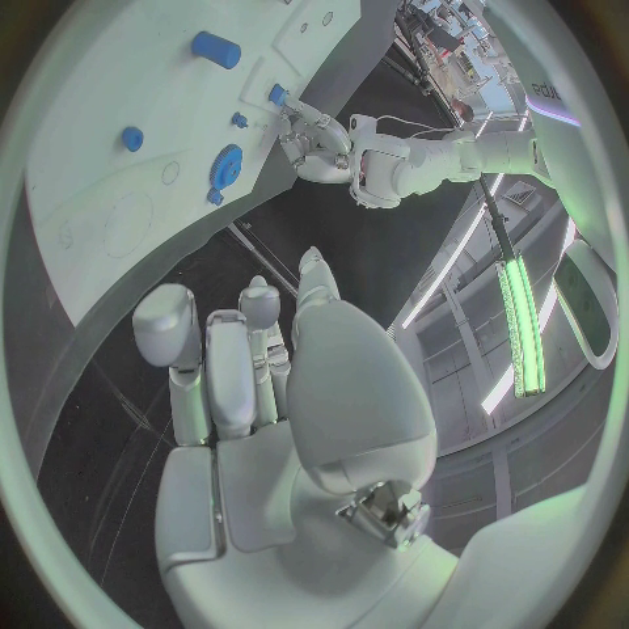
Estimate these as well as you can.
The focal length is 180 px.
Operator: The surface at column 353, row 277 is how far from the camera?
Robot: approximately 124 cm
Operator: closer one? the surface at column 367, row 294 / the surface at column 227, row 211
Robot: the surface at column 227, row 211
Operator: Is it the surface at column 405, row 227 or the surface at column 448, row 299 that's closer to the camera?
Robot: the surface at column 405, row 227
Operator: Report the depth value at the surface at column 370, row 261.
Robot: approximately 120 cm
